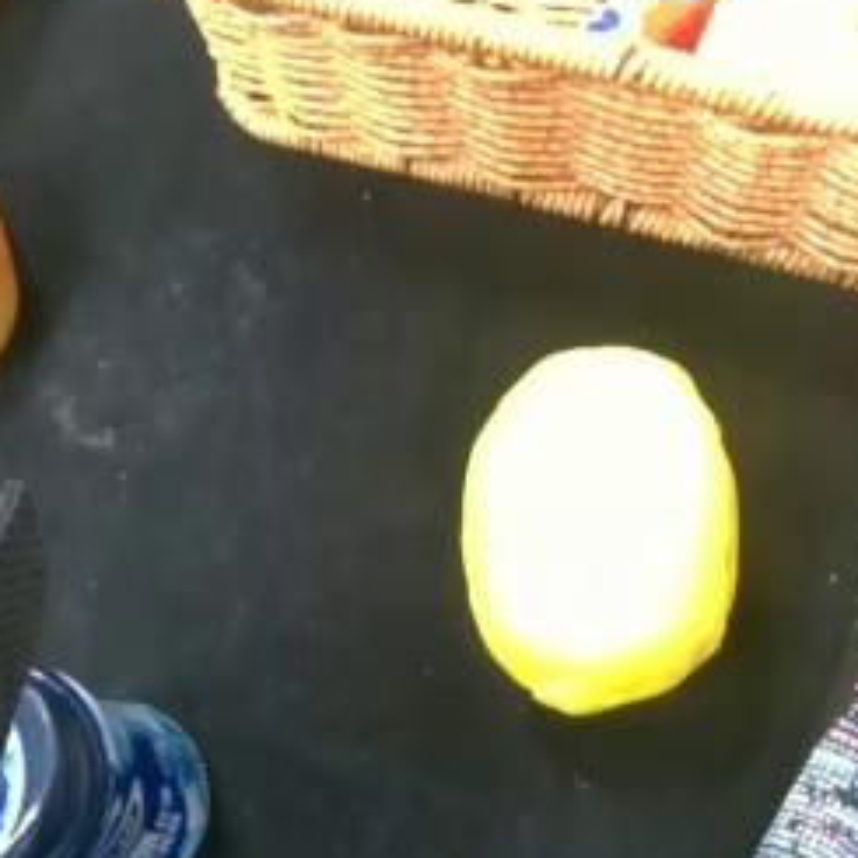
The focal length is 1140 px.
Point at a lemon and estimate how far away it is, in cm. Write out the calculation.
Location: (600, 478)
Opposite edges: (600, 348), (600, 709)
Apparent size = 709 − 348 = 361 px
True size ≈ 7.7 cm
Distance from the camera = focal length × true size / apparent size = 1140 × 7.7 / 361 = 24.3 cm
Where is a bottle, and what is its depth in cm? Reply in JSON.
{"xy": [92, 821], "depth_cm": 22.4}
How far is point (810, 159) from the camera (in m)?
0.243
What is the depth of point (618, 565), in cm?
22.8
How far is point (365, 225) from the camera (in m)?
0.319
